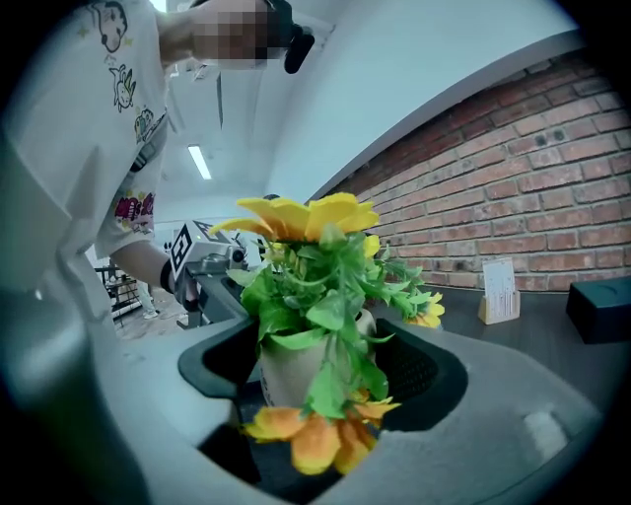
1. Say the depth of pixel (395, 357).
The camera is 5.9 cm from pixel (395, 357).
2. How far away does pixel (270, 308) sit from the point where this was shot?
The camera is 7.3 cm from pixel (270, 308).
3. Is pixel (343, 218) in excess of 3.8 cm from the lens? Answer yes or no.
Yes.
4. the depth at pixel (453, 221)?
Depth: 43.6 cm.
